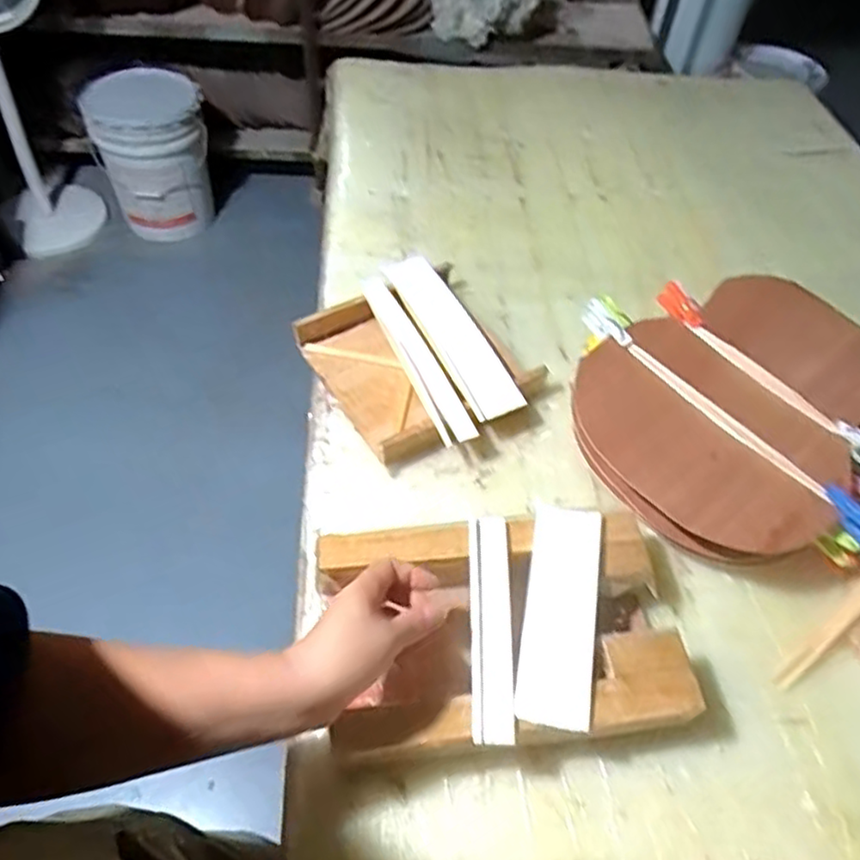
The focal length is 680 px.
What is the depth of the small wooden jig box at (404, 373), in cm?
73.2
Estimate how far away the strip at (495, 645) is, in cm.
51.7
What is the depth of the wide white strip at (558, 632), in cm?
52.3
